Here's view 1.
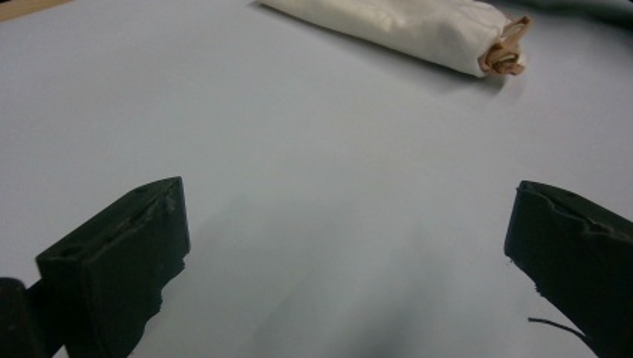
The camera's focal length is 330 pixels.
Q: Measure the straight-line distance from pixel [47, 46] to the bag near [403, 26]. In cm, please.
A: 26.9
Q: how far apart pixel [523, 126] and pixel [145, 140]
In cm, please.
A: 23.2
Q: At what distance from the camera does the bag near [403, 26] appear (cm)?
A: 23.9
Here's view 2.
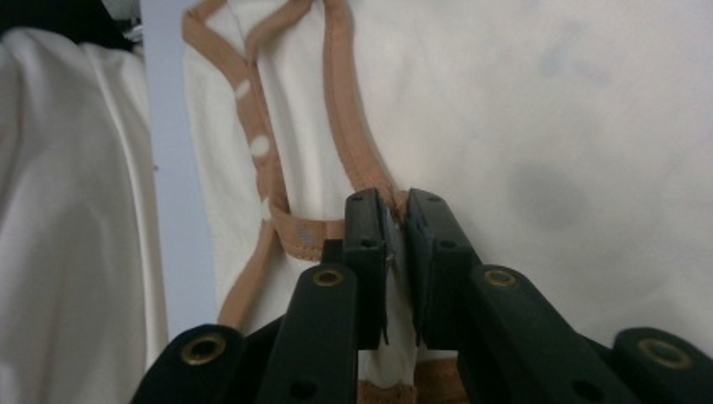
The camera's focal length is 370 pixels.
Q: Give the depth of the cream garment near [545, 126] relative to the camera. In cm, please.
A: 12.4
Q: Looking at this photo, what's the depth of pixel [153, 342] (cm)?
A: 16.3
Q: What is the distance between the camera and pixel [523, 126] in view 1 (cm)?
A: 20.7
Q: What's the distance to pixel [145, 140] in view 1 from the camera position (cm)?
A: 18.5
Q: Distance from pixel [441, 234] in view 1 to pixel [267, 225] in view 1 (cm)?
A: 8.2
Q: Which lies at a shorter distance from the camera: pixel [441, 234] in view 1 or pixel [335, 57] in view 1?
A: pixel [441, 234] in view 1
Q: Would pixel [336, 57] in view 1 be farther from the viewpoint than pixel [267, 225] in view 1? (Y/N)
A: Y
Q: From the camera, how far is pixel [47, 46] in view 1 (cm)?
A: 24.4
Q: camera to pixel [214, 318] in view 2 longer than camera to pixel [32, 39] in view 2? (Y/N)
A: N
